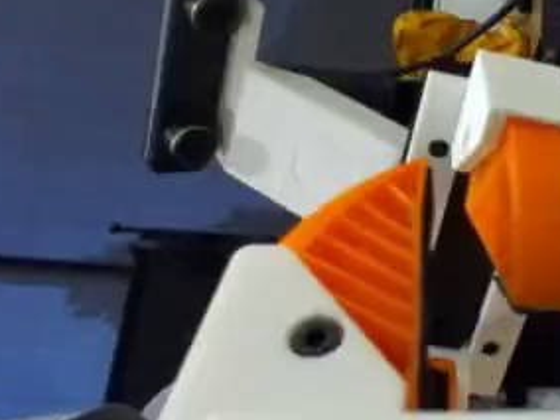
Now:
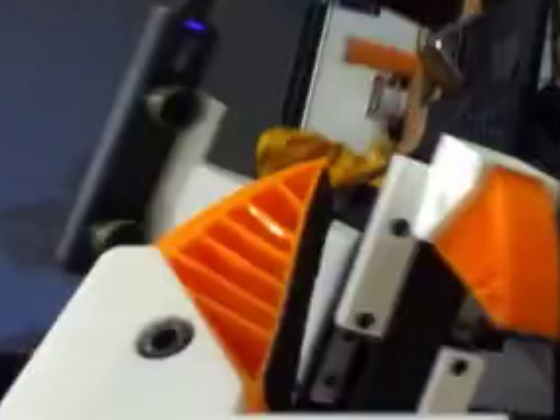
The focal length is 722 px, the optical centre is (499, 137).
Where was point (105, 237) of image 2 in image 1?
[182, 132]
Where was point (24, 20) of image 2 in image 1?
out of view
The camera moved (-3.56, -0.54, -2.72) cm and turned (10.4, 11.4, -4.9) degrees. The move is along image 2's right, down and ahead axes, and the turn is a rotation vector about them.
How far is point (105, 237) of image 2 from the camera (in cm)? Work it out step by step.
Same point in image 1: (182, 132)
Lens distortion: small
Corrected for the turn = (182, 132) rotated by (-10.4, -11.4, 4.9) degrees = (-18, 234)
Parallax in x = -18 - 105 = -123 px
Pixels from centre = -18 - 499 = -517 px
Depth = (focal length * move right - pixels from centre * move ahead) / parallax = (722 * (-3.56) - (-517) * (-2.72)) / (-123) = (-2570.32 - 1406.24) / (-123) = -3976.56 / (-123) = 32.3 cm
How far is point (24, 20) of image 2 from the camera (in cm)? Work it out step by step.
Same point in image 1: out of view, so can't triangulate
Depth by eye: about 273.2 cm
